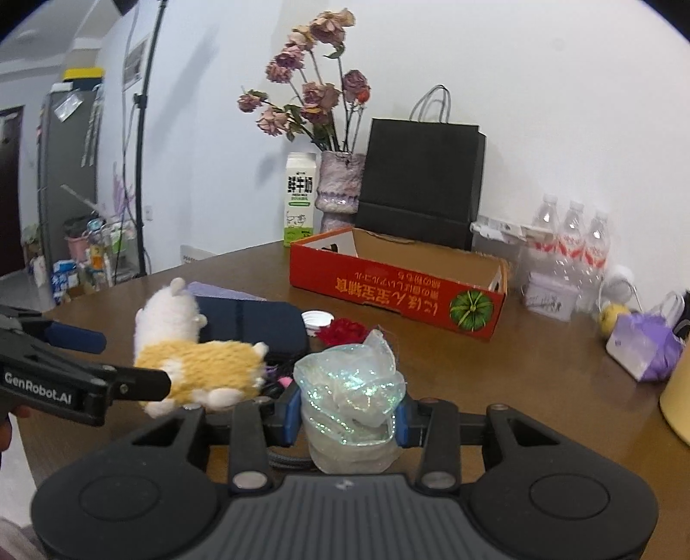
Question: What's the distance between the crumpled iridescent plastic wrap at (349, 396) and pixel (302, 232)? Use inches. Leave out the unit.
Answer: 26.9

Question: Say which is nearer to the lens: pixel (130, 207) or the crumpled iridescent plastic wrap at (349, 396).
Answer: crumpled iridescent plastic wrap at (349, 396)

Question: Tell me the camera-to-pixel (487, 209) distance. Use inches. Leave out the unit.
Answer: 25.2

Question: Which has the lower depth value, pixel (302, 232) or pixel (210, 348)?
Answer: pixel (210, 348)

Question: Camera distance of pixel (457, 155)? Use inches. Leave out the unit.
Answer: 21.1

